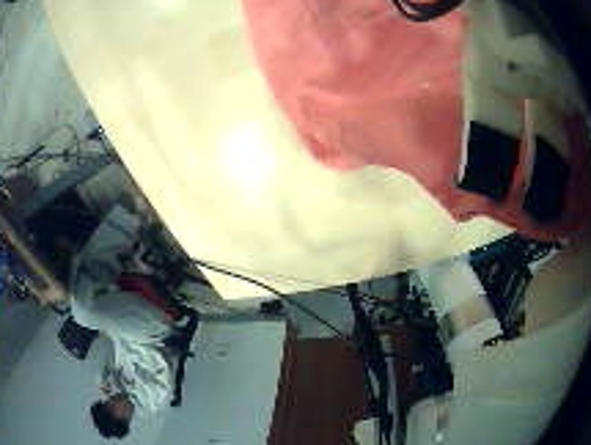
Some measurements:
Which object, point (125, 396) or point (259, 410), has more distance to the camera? Point (259, 410).
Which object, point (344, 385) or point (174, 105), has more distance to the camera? Point (344, 385).
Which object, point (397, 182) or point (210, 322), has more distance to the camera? Point (210, 322).
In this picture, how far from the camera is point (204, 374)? 130.2 centimetres.
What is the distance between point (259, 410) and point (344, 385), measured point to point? 59.4 centimetres.
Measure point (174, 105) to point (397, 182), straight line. 27.3 centimetres.
